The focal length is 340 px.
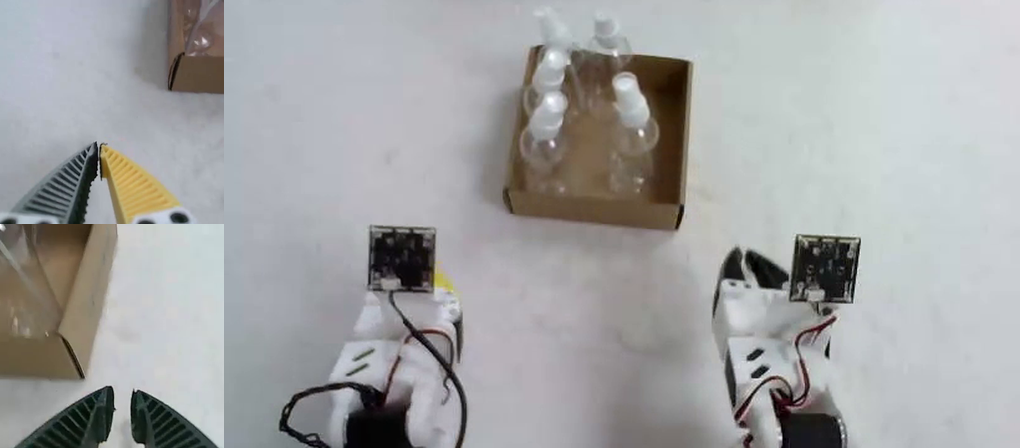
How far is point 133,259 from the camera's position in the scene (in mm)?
323

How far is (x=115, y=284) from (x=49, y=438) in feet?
0.712

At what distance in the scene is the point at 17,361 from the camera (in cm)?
23.6

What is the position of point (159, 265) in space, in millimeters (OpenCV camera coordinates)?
(44, -64, 311)

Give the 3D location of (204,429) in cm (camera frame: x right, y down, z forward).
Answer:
(5.7, 5.8, 20.6)

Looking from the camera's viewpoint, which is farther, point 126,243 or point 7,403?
point 126,243

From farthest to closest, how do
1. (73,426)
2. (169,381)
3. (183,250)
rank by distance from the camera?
(183,250)
(169,381)
(73,426)

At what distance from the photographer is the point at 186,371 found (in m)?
0.235

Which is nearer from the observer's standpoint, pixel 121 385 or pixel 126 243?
pixel 121 385

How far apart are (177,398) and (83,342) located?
76mm

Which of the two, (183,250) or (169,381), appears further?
(183,250)

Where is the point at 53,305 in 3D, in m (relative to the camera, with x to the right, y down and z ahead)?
(-0.050, -0.027, 0.299)

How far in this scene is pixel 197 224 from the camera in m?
0.344

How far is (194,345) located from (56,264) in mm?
162

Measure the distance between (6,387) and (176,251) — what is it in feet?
0.634

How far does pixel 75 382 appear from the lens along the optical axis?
24.3 centimetres

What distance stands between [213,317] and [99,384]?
0.104 metres

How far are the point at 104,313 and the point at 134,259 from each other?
0.238 feet

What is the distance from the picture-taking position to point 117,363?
249 millimetres

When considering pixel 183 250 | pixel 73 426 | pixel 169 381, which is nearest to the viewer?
pixel 73 426

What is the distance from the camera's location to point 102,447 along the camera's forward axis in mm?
210

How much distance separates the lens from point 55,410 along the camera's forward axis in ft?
0.760

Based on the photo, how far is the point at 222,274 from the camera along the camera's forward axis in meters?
0.291
